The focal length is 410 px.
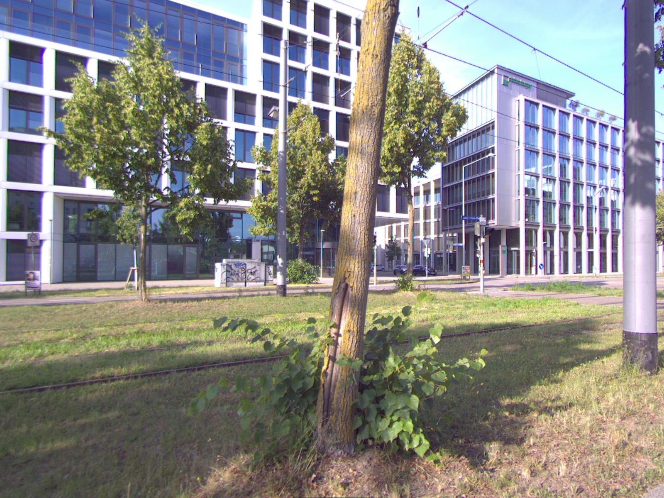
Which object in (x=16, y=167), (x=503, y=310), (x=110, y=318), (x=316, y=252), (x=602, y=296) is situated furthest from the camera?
(x=316, y=252)

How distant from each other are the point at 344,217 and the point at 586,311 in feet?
33.6

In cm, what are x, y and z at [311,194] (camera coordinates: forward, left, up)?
(2446, 124, 310)

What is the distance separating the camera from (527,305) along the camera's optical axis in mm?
11637

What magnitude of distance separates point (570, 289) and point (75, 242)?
114 ft

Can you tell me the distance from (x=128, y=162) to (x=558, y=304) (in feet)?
42.4

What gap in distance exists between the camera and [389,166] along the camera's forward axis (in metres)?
15.5

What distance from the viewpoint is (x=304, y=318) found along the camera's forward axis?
926 cm

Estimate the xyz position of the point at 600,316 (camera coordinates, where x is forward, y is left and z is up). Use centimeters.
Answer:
(958, -638, -153)

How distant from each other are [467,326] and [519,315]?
214 cm

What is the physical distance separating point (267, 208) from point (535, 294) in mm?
14615

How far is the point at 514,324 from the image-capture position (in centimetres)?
838

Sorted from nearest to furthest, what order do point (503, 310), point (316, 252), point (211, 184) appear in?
point (503, 310), point (211, 184), point (316, 252)

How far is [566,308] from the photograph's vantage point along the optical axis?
34.7ft

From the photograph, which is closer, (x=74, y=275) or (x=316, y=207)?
(x=316, y=207)

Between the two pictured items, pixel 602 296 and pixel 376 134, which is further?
pixel 602 296

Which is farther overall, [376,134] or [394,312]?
[394,312]

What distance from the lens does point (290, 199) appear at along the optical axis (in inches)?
1028

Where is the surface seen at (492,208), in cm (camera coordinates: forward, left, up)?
(5652, -2239, 533)

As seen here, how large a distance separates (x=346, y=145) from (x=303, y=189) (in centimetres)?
2214

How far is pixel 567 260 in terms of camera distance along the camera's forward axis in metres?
63.6

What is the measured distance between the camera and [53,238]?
3110cm

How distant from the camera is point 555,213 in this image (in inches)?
2435
